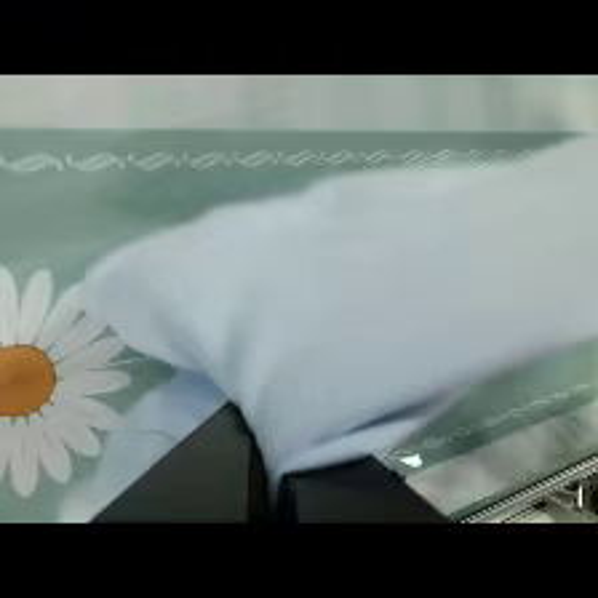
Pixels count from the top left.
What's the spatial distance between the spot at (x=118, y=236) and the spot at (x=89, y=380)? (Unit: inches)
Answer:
3.2 inches
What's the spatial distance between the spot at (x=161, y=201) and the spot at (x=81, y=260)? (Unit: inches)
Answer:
2.3 inches
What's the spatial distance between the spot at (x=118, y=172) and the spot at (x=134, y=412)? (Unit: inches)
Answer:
5.3 inches
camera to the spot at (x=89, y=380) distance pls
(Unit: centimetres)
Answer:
34.5 centimetres
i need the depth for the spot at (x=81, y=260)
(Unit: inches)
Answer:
13.6 inches
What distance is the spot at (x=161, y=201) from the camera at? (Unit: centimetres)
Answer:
37.0 centimetres
